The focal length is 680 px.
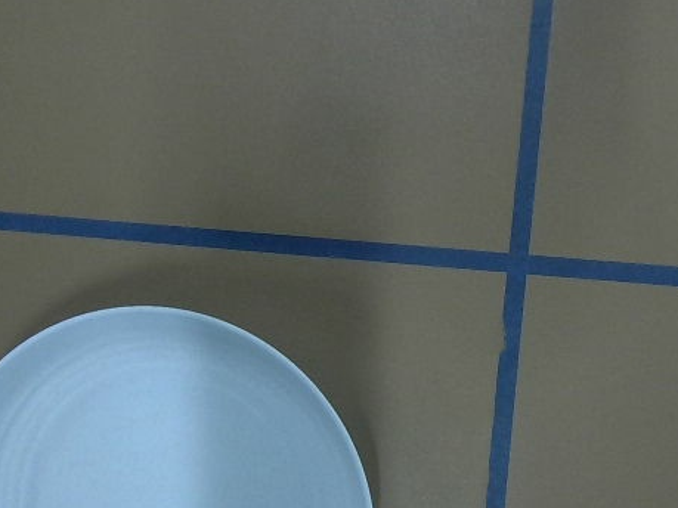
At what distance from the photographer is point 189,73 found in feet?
1.20

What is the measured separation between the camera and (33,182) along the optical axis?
0.38 m

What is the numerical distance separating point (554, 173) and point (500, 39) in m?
0.07

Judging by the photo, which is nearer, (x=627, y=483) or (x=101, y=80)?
(x=627, y=483)

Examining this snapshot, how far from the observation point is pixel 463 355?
348mm

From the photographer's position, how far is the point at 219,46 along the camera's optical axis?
1.191 ft

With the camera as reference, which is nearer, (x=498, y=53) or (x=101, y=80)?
(x=498, y=53)

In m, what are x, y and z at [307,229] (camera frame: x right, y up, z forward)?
(-0.016, 0.013, 0.358)

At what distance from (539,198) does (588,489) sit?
150mm

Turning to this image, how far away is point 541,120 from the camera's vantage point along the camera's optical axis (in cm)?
34.2

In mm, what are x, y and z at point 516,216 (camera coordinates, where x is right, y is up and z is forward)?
(90, 19, 344)

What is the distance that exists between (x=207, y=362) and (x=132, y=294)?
0.186ft

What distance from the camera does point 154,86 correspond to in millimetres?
368

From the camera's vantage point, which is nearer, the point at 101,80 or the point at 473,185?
the point at 473,185

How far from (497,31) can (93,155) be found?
8.67 inches

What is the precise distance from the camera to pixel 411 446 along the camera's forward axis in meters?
0.35

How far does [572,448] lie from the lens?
34.0cm

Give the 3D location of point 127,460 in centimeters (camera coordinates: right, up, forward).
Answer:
(-11.2, -10.9, 36.5)

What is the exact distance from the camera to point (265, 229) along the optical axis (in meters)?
0.36

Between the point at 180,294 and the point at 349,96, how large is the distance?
137mm

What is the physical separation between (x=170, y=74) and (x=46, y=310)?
14.4 centimetres
